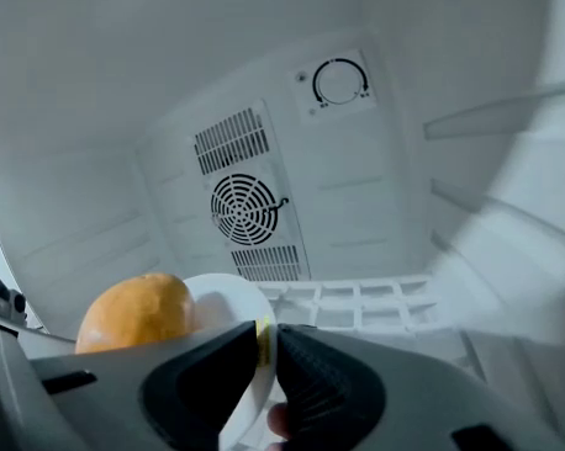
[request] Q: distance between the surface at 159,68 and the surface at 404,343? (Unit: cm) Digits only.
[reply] 26
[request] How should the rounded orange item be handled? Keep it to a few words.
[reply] Hold it gently, without squeezing.
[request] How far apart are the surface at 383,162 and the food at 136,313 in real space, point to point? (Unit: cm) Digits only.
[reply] 21
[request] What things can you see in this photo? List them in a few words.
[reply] Fan grille, vents, dial, white dish, rounded orange item, rack, gripper
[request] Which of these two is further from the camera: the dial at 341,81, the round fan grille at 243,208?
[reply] round fan grille
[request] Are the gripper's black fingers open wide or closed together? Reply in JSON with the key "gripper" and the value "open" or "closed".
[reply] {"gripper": "closed"}
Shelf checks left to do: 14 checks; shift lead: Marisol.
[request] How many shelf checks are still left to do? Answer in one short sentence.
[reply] There are 14 checks left to do.
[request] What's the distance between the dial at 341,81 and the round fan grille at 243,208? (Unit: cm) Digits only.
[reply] 15
